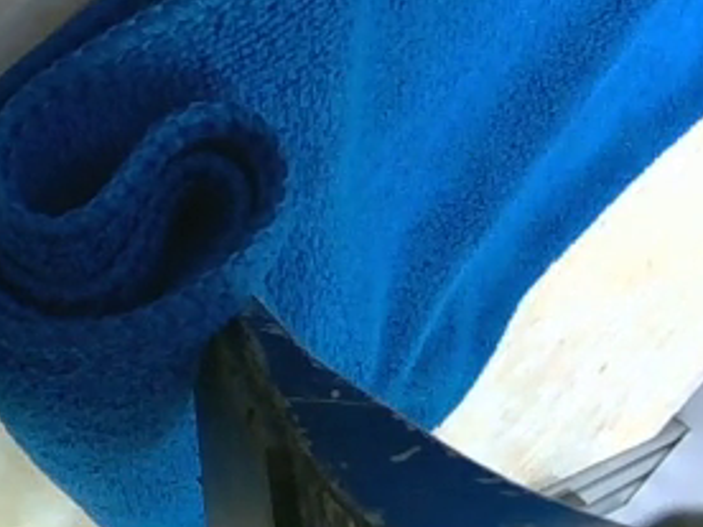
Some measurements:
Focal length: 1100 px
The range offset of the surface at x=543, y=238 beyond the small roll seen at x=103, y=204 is 12.9 cm.
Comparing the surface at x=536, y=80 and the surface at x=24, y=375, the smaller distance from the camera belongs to the surface at x=24, y=375.
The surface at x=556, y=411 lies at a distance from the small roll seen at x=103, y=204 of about 39.2 cm.
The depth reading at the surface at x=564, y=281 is 36.5 cm.
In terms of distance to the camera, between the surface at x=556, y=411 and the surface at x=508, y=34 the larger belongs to the surface at x=556, y=411.
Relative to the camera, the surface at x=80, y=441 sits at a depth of 13.9 cm.
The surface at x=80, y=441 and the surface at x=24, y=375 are 1.5 cm apart.
